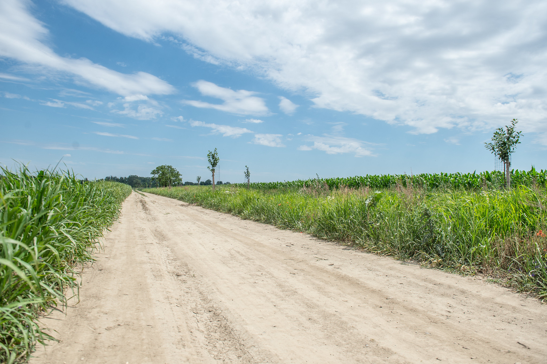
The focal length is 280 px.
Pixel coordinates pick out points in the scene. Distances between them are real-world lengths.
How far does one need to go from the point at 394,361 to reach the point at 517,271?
298cm

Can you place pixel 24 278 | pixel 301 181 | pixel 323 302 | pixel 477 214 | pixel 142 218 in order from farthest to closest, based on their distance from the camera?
pixel 301 181, pixel 142 218, pixel 477 214, pixel 323 302, pixel 24 278

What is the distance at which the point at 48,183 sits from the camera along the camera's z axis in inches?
164

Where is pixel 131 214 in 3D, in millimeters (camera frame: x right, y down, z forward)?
(-6610, 1490, 12852)

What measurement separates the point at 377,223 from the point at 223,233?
4.15 metres

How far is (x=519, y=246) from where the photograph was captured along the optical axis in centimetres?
408

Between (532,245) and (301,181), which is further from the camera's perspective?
(301,181)

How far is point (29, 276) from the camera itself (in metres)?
2.75

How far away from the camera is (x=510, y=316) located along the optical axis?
299cm

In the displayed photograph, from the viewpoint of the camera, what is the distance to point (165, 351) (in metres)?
2.39

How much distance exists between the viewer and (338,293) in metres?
3.62

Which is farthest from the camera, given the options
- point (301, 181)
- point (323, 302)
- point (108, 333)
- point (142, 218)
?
point (301, 181)

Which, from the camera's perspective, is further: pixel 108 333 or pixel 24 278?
pixel 108 333

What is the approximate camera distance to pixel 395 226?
5648 mm

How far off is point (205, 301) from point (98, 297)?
131 centimetres

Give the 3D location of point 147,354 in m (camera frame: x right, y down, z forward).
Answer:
(-1.07, 1.46, 2.34)

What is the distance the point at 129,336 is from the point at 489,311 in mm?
3824

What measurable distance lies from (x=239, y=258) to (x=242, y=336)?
2.64m

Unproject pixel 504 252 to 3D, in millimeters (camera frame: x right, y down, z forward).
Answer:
(3487, 1061, 4176)

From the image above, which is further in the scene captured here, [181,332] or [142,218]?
[142,218]

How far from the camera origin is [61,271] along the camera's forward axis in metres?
3.51

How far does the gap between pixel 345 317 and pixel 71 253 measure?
4.06 metres

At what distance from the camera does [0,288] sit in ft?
7.20
